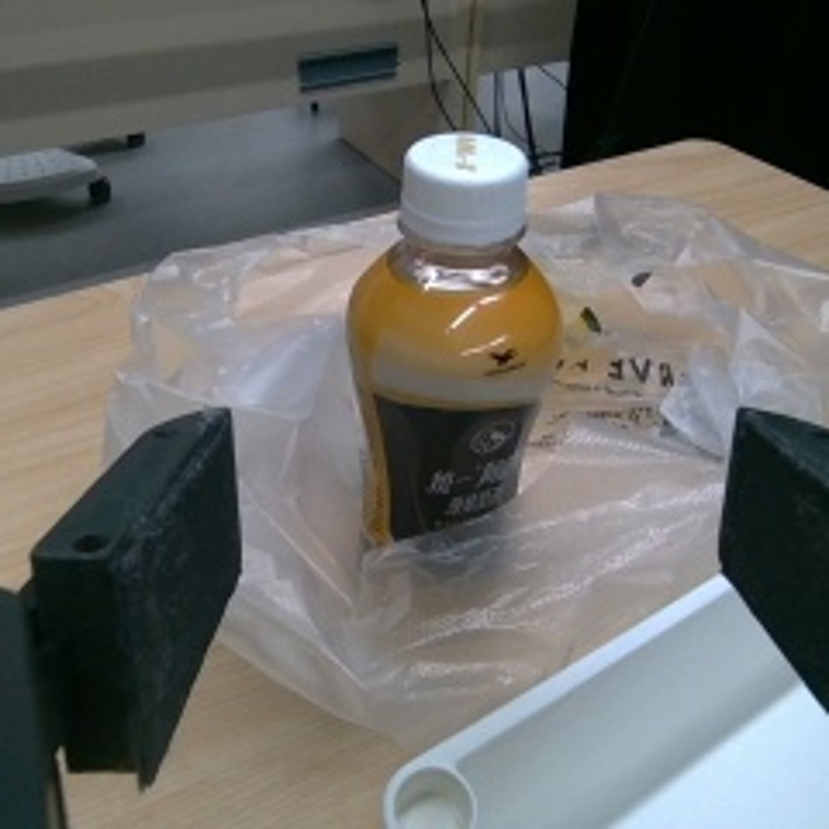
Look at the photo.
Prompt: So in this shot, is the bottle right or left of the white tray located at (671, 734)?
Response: Left

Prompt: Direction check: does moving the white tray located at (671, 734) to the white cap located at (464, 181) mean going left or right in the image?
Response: Left

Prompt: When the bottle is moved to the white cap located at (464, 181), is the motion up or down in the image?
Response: Up

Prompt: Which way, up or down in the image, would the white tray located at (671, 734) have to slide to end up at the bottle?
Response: Up

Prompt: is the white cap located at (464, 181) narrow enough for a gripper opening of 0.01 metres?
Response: No

